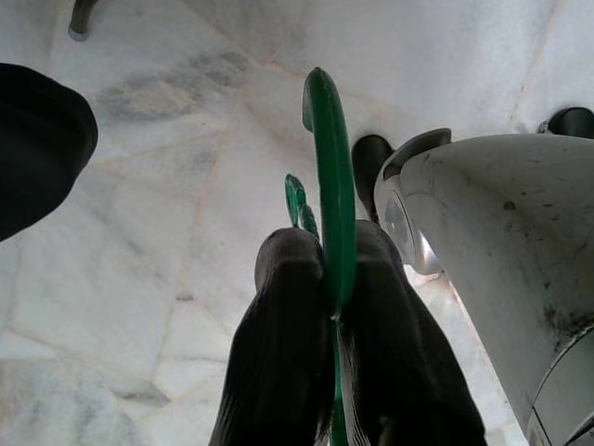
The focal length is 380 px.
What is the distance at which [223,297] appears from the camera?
688 mm

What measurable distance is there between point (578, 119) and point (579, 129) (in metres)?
0.015

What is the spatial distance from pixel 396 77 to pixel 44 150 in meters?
0.488

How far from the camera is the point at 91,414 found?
2.613 ft

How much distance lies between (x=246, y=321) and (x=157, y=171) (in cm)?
63.3

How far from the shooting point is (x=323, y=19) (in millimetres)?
556

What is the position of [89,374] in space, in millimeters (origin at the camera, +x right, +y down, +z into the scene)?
(-431, 313, 773)

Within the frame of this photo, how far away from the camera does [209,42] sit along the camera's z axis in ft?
1.908

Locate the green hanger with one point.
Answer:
(329, 186)

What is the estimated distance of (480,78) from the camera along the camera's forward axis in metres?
0.556

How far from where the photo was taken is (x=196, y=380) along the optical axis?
0.742 meters

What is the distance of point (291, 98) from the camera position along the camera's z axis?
0.588 m

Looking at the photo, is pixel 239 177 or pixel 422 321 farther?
pixel 239 177

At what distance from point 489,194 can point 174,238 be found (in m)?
0.605

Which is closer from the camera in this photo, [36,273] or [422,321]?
[422,321]

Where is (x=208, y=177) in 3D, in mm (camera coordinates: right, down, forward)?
(-152, -79, 636)

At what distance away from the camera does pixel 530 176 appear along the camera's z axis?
0.136 m

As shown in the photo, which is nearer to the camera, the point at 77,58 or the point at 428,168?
the point at 428,168
